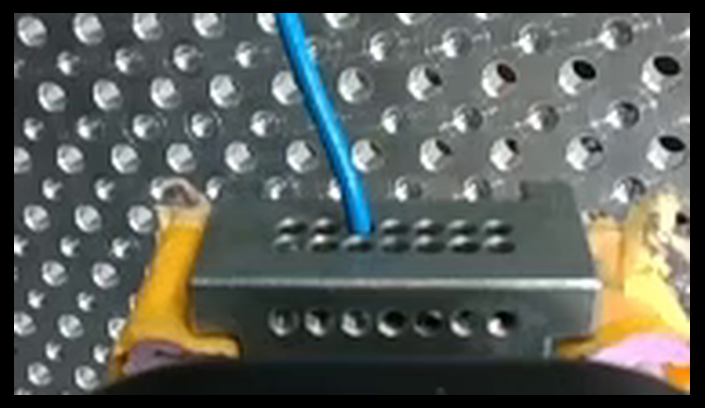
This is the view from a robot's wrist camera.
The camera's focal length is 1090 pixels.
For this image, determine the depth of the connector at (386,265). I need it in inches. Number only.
5
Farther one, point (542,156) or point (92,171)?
point (92,171)
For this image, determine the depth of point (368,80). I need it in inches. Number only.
11
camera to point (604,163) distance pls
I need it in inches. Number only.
11
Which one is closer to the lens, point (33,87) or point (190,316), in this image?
point (190,316)
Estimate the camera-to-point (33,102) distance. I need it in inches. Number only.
13
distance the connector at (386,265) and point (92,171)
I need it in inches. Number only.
9
